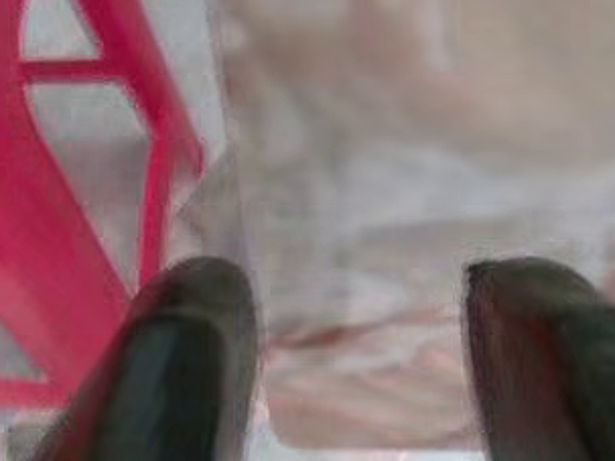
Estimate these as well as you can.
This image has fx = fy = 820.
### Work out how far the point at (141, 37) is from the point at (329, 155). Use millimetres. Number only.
503

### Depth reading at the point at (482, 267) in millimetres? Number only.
117

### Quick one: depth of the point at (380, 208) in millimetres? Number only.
263

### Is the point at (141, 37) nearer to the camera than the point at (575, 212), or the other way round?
point at (575, 212)

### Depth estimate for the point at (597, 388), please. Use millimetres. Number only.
65

